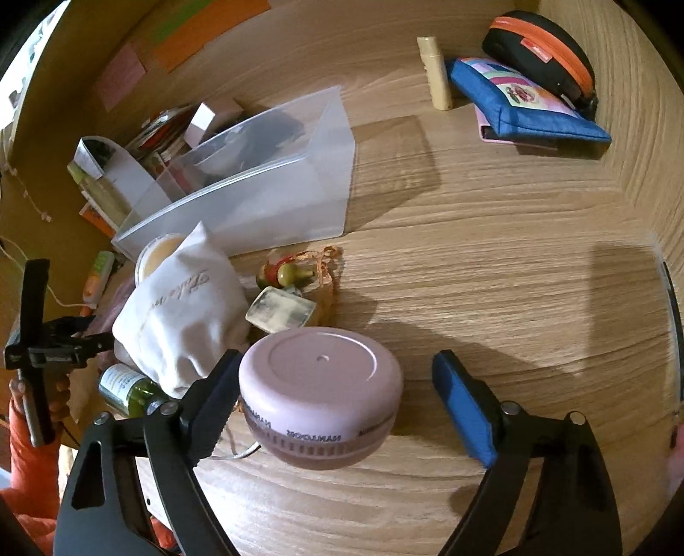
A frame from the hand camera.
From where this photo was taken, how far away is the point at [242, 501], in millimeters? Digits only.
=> 103
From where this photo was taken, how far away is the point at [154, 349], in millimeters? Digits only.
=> 127
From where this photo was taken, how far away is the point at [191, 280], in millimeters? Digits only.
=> 142
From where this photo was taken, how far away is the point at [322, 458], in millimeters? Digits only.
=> 70
